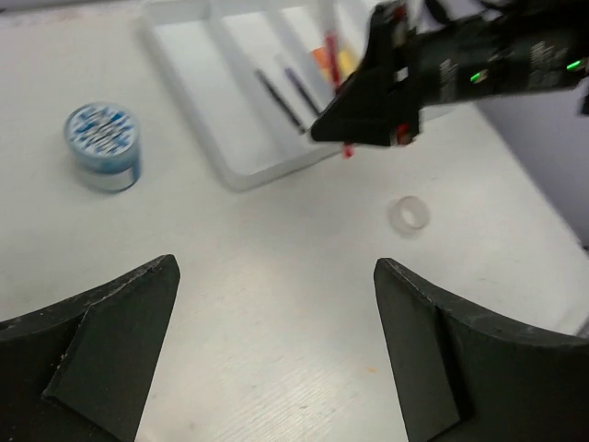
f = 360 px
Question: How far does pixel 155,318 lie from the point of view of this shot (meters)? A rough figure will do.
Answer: Approximately 0.13 m.

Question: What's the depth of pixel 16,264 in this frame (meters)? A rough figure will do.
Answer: Approximately 0.34 m.

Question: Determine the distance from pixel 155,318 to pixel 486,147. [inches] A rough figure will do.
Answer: Approximately 25 in.

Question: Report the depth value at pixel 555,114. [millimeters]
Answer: Approximately 608 mm.

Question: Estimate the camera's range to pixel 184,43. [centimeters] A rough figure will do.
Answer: Approximately 49 cm.

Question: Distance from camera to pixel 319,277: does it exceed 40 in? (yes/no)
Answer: No.

